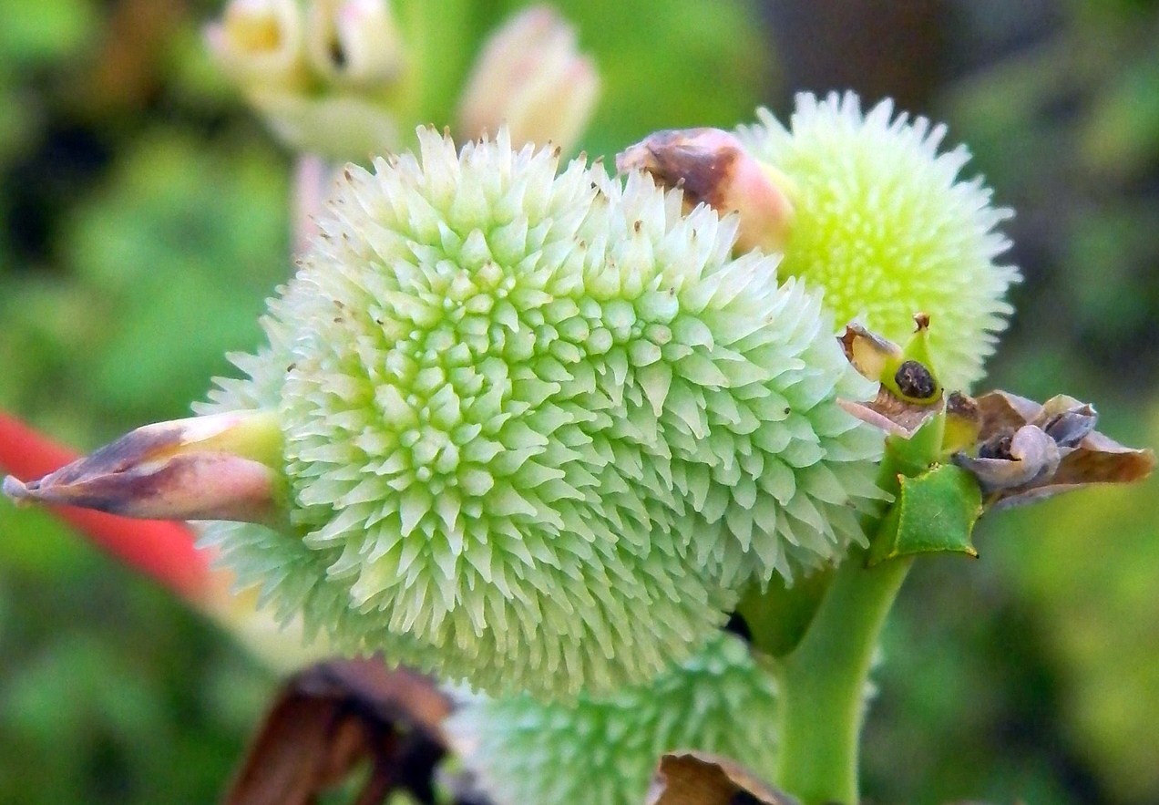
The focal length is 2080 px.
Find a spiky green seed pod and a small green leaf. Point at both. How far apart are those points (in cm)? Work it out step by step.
Spiky green seed pod: pixel (544, 424), depth ≈ 9.2 cm
Small green leaf: pixel (929, 515), depth ≈ 9.5 cm
Offset across the image ≈ 1.8 cm
Depth offset = 9.5 − 9.2 = 0.3 cm
Straight-line distance = √(offset across the image² + depth offset²) = √(1.8² + 0.3²) = 1.8 cm
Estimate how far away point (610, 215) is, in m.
0.095
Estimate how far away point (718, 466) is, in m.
0.095
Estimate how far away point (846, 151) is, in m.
0.106
